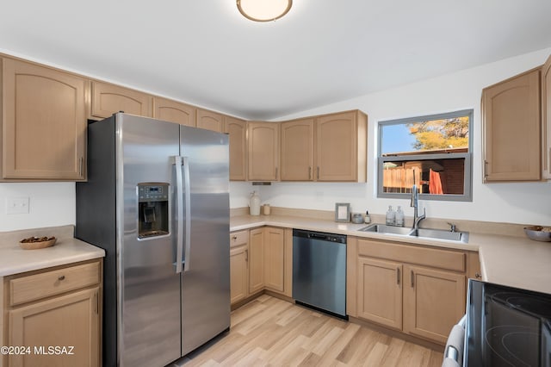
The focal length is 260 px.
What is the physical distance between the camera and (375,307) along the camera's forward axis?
7.50ft

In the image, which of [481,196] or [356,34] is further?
[481,196]

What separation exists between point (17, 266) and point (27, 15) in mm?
1435

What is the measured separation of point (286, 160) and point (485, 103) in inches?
78.7

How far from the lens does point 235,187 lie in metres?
3.53

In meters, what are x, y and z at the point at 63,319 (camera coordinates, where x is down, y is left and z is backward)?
(0.83, 1.30, -1.58)

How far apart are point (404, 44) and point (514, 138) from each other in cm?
101

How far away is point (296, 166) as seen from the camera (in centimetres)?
319

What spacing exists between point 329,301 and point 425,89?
7.58 ft

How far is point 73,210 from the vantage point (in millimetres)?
2158

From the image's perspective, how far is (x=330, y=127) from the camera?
291cm

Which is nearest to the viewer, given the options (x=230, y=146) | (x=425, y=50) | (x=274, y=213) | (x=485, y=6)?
(x=485, y=6)

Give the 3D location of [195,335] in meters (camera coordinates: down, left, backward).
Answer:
(1.20, 0.63, -2.02)

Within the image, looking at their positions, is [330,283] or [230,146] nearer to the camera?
[330,283]

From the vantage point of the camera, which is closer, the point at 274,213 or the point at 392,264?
the point at 392,264

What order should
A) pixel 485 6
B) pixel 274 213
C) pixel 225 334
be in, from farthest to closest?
pixel 274 213
pixel 225 334
pixel 485 6

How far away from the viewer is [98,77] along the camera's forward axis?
2281 millimetres

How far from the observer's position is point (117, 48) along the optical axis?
1845mm

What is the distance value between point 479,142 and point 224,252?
2.45 meters

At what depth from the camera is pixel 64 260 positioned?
1.57 meters

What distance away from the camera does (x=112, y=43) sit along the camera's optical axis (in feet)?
5.84

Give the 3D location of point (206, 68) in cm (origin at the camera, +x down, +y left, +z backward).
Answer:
(-98, 59, -218)

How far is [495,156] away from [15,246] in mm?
3545
